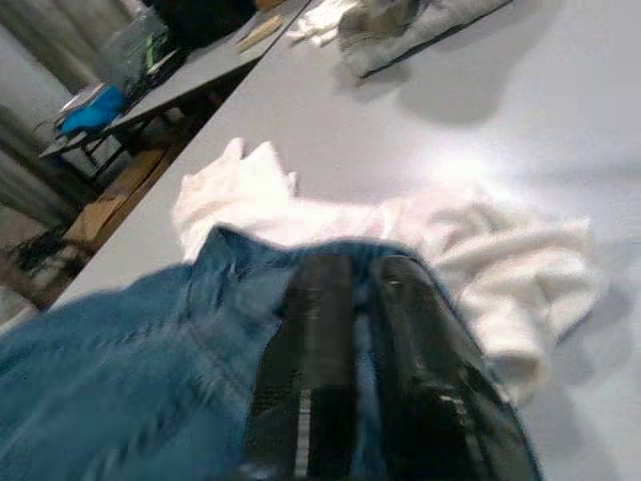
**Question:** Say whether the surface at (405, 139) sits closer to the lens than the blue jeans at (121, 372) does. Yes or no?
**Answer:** no

